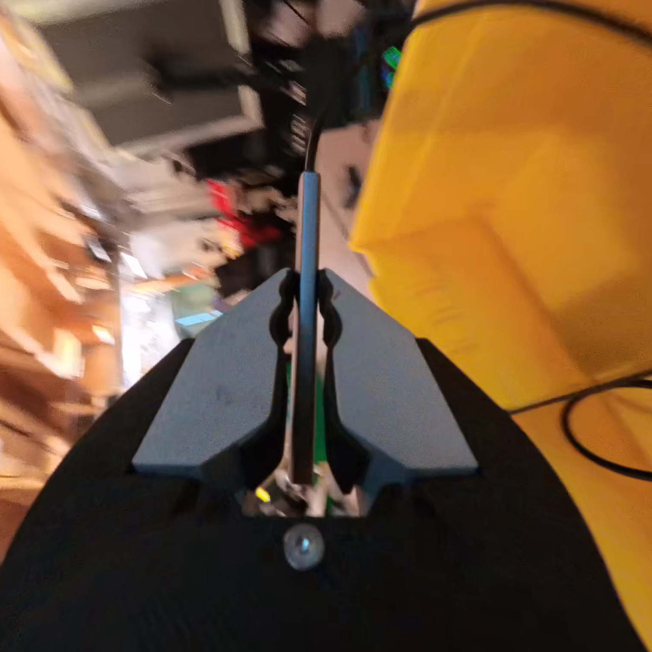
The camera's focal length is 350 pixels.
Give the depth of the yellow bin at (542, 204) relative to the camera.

Maybe 0.22 m.

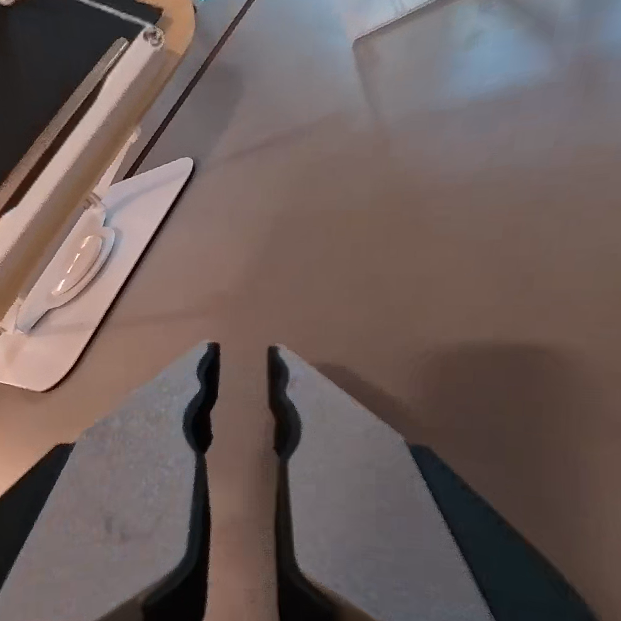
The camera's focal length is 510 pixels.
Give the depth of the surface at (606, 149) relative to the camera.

Maybe 0.21 m.

